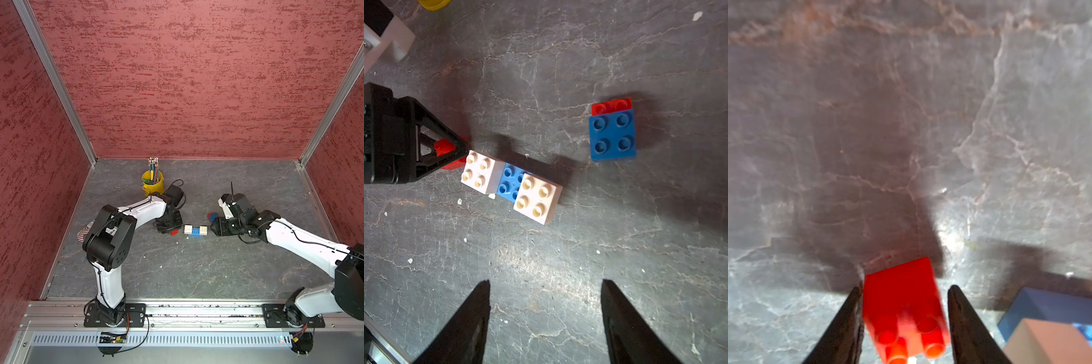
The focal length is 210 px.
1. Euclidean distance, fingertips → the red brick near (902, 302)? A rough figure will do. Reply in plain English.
approx 12 mm
